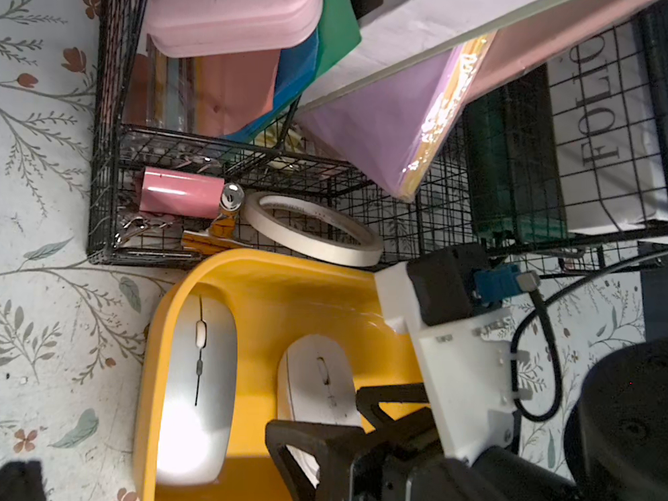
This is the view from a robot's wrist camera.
the spot at pixel x=28, y=125 distance to camera ... 232 millimeters
sensor-to-spot at pixel x=270, y=289 distance ... 318 millimeters
the spot at pixel x=208, y=252 depth from viewpoint ... 292 millimeters
camera depth of the spot at pixel x=77, y=493 ... 236 millimeters
point-to-point distance the spot at pixel x=208, y=252–the spot at pixel x=28, y=125 ... 134 millimeters
camera range to the spot at pixel x=107, y=265 ... 257 millimeters
